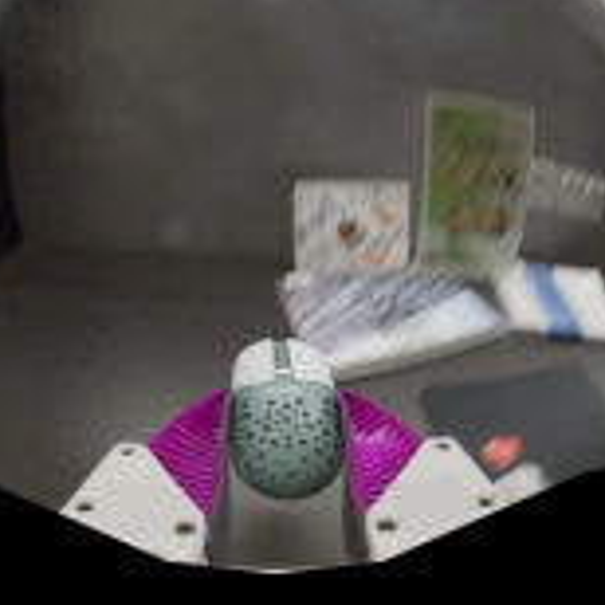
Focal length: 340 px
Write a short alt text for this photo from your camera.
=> A robot gripper with a grey-green and white computer mouse between its fingers, in front of blurry cards and other items on a dark surface.
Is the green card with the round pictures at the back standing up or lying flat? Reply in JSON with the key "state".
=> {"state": "standing up"}
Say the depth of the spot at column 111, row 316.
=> 460 mm
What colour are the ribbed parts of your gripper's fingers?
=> They are bright magenta.
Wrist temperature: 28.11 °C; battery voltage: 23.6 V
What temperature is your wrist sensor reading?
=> 28.11 °C
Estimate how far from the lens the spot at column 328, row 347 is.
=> 418 mm
